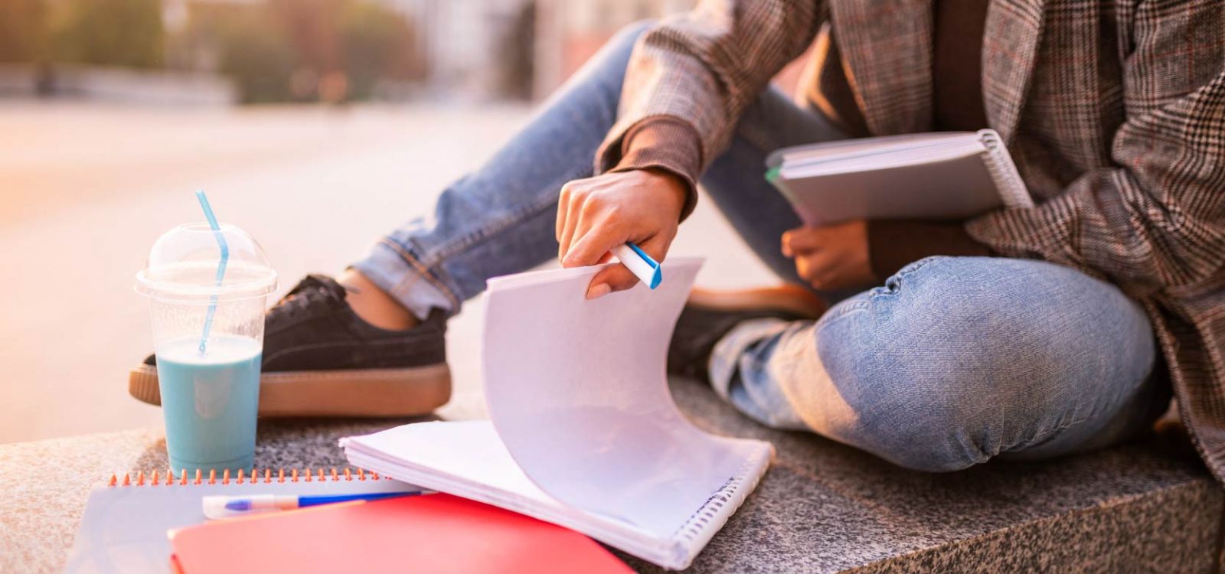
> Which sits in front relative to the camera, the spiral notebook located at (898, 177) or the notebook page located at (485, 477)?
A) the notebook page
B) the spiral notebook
A) the notebook page
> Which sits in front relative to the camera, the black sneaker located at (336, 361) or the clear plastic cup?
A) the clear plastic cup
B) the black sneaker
A) the clear plastic cup
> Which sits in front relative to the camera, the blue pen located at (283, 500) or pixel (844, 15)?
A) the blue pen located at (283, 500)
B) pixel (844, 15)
A) the blue pen located at (283, 500)
